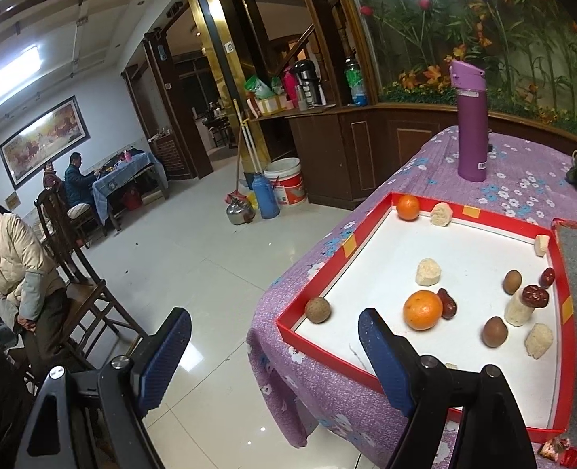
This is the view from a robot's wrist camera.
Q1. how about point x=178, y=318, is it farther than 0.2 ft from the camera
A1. Yes

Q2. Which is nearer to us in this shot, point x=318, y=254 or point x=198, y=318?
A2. point x=318, y=254

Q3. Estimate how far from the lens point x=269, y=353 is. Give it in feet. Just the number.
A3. 0.8

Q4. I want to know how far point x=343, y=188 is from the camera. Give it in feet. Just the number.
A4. 5.6

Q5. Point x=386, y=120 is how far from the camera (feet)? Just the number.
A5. 4.4

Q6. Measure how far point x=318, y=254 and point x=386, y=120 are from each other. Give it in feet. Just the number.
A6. 4.6

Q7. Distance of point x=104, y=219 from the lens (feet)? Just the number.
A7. 8.5

